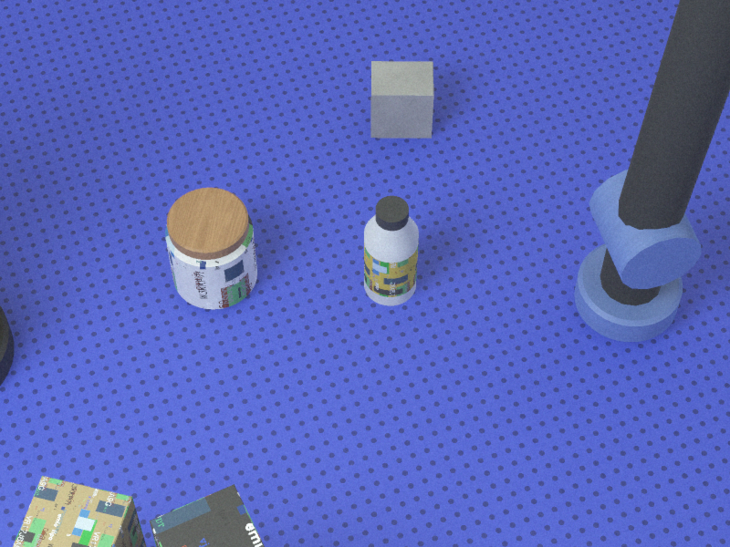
Prompt: depth from camera for the bottle @ column 391, row 252
Reply in plain English.
Response: About 1.36 m.

Prompt: depth from camera for the block @ column 401, row 99
Reply in plain English.
Response: About 1.50 m.

Prompt: depth from camera for the jar @ column 211, row 248
Reply in plain English.
Response: About 1.35 m.

Prompt: depth from camera for the spot at column 630, row 507
Reply in plain English.
Response: About 1.31 m.

Prompt: depth from camera for the spot at column 366, row 142
Reply in plain English.
Response: About 1.54 m.

Prompt: depth from camera for the spot at column 706, row 58
Reply in plain English.
Response: About 1.12 m.

Prompt: Is the spot at column 194, row 543 further away from the camera than the spot at column 224, row 262? Yes or no?
Response: no

Prompt: Estimate depth: the spot at column 140, row 504. Reply in plain English.
Response: Looks like 1.31 m.

